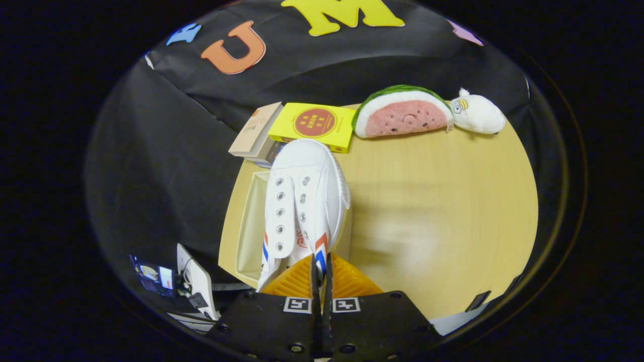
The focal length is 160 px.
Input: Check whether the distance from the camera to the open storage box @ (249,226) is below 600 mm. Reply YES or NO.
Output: YES.
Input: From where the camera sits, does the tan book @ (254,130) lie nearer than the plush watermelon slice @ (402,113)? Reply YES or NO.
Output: NO.
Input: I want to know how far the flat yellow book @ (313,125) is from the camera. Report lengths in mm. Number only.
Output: 470
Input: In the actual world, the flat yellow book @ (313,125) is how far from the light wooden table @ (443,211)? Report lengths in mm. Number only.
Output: 451
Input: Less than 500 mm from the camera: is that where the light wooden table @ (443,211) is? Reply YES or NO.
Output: YES.
